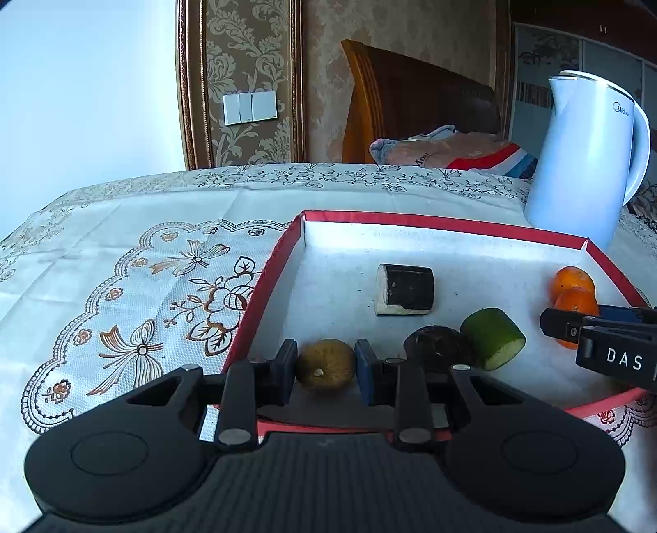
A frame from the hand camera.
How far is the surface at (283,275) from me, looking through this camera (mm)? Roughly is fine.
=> I'd say 220 millimetres.
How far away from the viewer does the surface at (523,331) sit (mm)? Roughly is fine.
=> Around 188 millimetres.
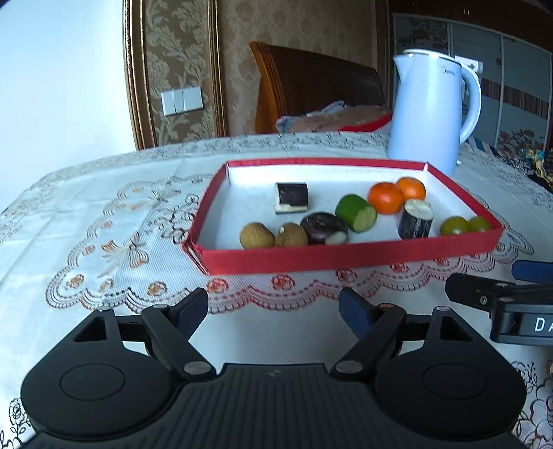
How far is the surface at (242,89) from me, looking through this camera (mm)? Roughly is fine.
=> I'd say 1105 millimetres.
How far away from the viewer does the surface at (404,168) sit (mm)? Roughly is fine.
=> Around 355 millimetres.
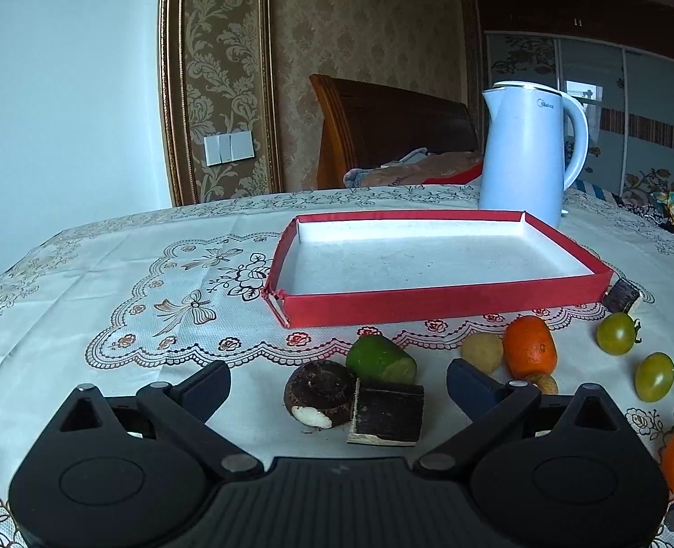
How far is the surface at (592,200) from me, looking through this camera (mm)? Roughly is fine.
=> I'd say 670 millimetres.
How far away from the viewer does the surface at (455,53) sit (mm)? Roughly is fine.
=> Around 2184 millimetres.
